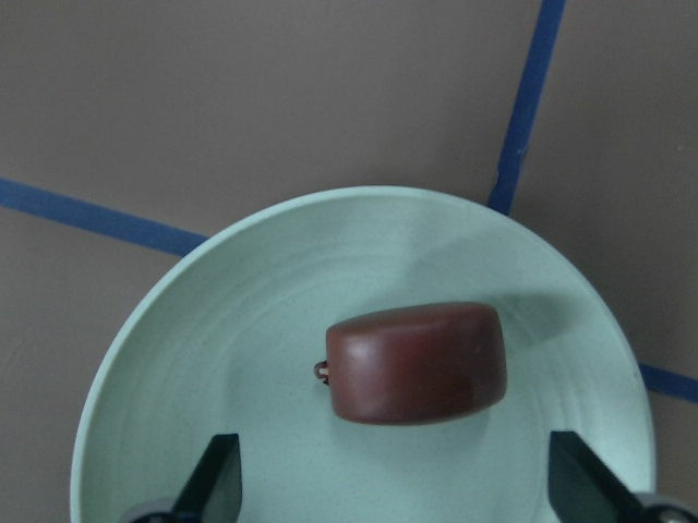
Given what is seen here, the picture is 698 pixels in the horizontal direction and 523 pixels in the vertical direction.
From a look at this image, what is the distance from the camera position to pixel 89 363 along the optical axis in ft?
0.59

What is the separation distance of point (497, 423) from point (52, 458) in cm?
16.3

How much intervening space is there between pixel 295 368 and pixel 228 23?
0.13m

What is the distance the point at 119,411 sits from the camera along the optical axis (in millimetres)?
164

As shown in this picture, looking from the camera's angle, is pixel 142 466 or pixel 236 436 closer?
pixel 236 436

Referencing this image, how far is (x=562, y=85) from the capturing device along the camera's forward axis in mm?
206

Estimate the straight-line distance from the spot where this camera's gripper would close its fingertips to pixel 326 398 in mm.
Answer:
35

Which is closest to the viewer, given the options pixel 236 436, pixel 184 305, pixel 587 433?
pixel 236 436

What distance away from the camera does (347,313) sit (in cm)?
18.8

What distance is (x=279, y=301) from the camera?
0.604 ft

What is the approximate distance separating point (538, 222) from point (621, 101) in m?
0.06

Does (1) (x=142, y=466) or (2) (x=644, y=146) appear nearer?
(1) (x=142, y=466)

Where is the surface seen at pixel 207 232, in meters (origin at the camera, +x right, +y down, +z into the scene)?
(-0.054, -0.010, 0.187)

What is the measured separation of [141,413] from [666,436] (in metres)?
0.20

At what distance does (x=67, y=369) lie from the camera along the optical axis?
0.591 feet

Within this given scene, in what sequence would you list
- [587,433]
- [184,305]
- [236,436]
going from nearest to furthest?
[236,436] → [184,305] → [587,433]

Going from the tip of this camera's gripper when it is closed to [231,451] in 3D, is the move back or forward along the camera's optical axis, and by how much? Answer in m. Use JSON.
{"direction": "back", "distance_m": 0.024}

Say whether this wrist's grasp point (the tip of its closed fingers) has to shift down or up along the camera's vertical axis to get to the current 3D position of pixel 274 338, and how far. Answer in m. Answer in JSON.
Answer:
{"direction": "up", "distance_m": 0.030}

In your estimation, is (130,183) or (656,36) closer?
(130,183)

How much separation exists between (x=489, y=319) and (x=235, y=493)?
9.1cm

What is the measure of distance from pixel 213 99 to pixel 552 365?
0.16 meters

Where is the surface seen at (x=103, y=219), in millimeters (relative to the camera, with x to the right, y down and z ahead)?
(-91, -15, 183)

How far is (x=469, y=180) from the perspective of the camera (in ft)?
0.66

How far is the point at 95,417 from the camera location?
15.8 centimetres

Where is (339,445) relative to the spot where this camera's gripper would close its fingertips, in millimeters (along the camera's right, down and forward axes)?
(-17, 10, 27)

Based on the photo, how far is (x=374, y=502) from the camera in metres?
0.19

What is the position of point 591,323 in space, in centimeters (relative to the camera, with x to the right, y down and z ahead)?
(8.5, 2.2, 18.0)
